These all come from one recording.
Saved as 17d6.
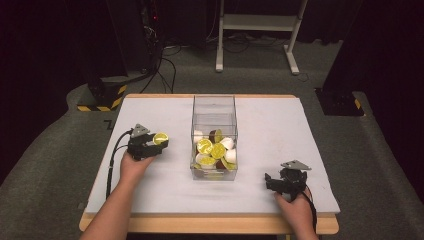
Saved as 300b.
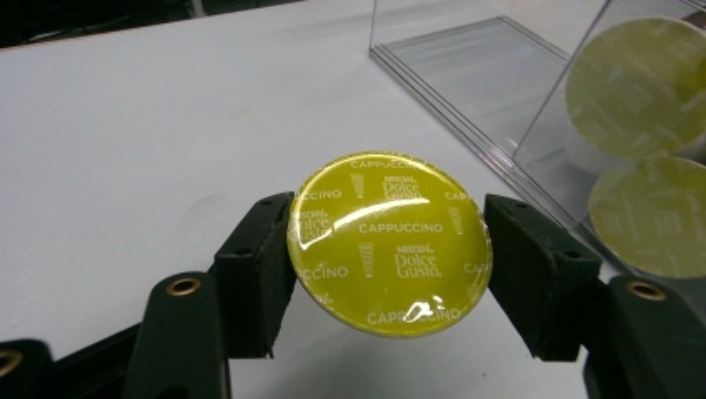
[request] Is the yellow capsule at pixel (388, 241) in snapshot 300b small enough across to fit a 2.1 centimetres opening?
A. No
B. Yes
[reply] A
